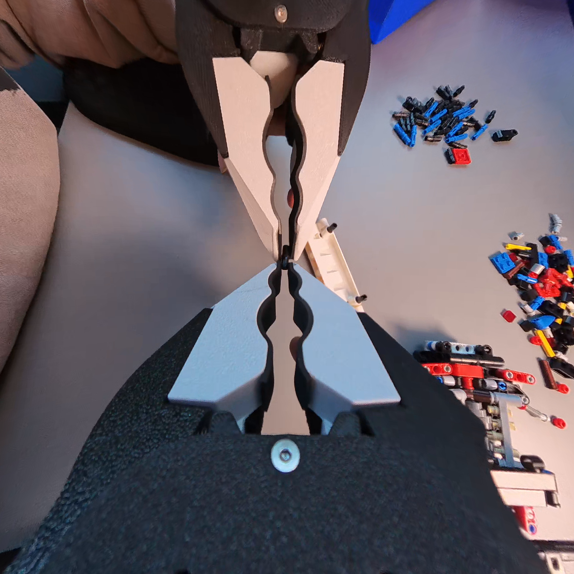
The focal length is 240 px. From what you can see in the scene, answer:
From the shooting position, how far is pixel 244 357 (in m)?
0.076

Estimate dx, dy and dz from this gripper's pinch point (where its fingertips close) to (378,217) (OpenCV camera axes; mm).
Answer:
(87, -52, 75)

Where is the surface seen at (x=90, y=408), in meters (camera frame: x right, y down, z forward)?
(-0.137, 0.085, 0.168)

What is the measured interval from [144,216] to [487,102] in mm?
390

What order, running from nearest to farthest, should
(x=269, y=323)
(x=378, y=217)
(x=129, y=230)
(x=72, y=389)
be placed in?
(x=269, y=323)
(x=72, y=389)
(x=129, y=230)
(x=378, y=217)

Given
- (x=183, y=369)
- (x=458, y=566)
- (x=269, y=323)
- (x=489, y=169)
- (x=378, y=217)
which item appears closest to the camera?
(x=458, y=566)

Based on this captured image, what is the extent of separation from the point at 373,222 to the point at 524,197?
0.170 meters

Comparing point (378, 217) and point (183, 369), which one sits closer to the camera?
point (183, 369)

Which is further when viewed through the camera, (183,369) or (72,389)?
(72,389)

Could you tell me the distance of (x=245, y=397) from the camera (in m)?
0.068

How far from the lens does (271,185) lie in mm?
130

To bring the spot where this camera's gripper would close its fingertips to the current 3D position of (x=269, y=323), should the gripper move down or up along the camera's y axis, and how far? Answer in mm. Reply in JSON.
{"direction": "down", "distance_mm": 30}

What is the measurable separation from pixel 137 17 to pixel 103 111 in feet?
0.244

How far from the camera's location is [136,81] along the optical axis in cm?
21.2

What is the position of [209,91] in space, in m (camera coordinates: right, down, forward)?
(-0.036, -0.091, 0.112)

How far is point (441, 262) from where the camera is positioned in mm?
223

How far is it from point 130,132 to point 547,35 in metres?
0.528

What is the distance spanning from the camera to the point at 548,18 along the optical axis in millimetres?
324

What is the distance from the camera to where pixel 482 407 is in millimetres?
170

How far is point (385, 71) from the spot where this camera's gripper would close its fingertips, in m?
0.280

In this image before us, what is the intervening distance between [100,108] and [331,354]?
278mm

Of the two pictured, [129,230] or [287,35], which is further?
[129,230]

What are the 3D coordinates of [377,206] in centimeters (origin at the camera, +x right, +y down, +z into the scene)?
(8.6, -7.7, 23.0)

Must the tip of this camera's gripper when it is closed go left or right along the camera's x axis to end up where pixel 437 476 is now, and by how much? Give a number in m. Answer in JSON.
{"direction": "right", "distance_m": 0.029}

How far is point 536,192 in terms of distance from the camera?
0.253m

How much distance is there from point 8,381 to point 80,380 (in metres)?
0.046

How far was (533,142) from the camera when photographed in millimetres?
269
